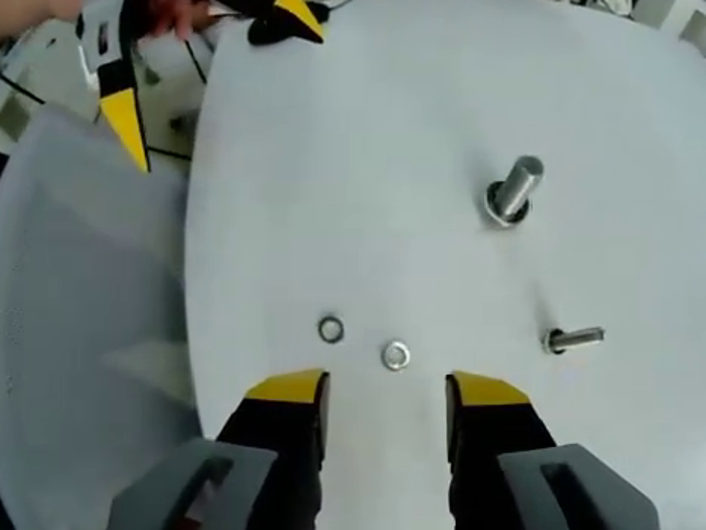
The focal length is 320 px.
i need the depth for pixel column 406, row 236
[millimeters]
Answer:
225 millimeters
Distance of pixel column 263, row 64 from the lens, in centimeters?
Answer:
30.1 centimeters
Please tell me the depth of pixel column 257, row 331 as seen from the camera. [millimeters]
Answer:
214 millimeters
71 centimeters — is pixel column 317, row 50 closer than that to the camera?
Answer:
yes
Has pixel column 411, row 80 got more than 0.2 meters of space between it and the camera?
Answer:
yes
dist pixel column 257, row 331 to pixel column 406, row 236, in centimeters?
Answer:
12.5 centimeters
